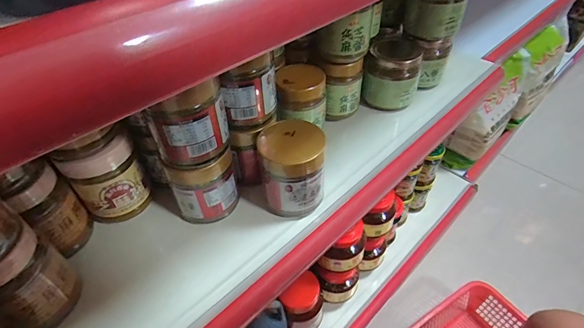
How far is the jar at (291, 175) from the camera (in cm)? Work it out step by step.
Edge pixels: (292, 119), (292, 218)
Real span ≈ 11.9 cm
Span in the image = 218 - 119 = 99 px
Focal length ≈ 340 px
Distance from the camera = focal length · real span / span in the image = 340 · 11.9 / 99 = 40.9 cm
